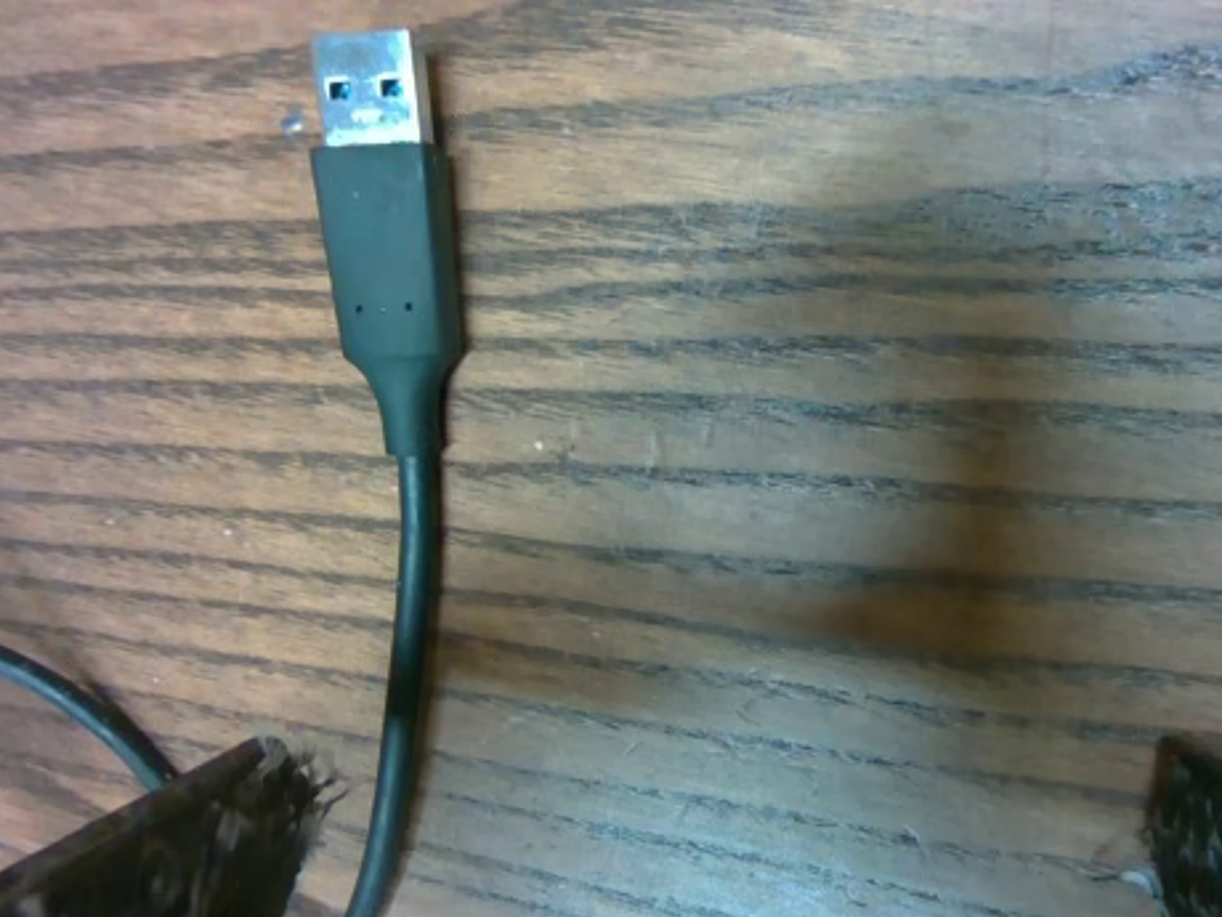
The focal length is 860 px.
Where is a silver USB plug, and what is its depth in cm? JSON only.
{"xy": [367, 65], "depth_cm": 9.8}
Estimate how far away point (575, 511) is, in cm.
10.8
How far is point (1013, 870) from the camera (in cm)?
10.2
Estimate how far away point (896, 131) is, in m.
0.094
